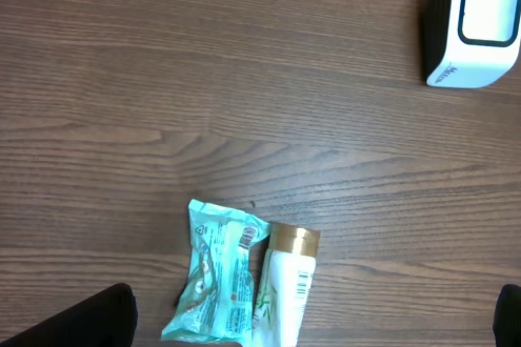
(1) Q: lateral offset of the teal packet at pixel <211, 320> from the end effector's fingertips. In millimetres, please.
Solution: About 89 millimetres to the left, I think.
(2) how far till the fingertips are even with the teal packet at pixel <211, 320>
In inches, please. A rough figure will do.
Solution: 6 inches more.
